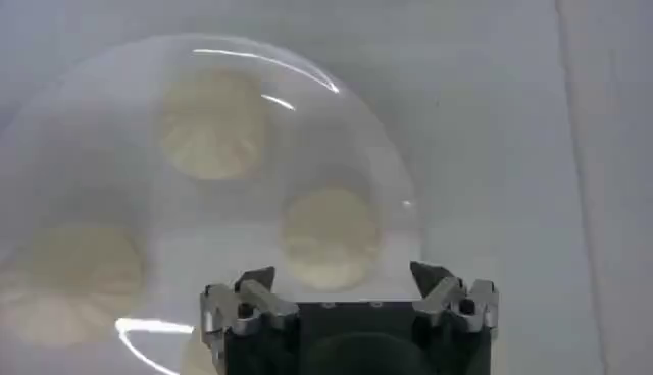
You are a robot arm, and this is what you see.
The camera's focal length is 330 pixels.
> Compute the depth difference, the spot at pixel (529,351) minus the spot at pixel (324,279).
approximately 4.6 cm
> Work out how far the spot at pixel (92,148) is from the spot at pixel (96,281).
approximately 9.6 cm
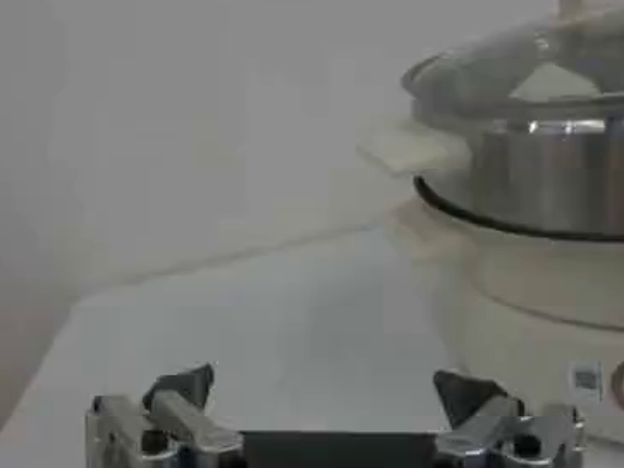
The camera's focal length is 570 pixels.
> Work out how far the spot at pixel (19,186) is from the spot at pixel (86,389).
approximately 29.0 cm
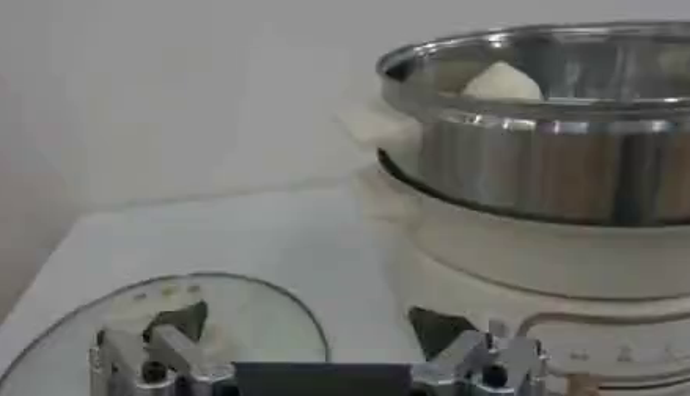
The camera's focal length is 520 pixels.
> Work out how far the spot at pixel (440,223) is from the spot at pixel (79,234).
approximately 52.9 cm
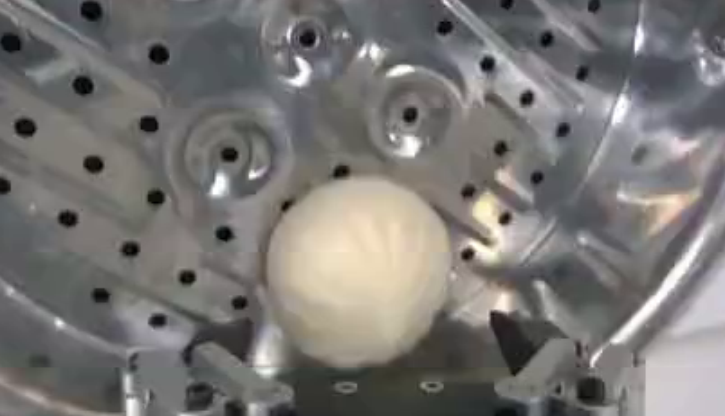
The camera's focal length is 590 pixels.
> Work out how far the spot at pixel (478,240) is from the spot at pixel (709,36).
approximately 11.8 cm
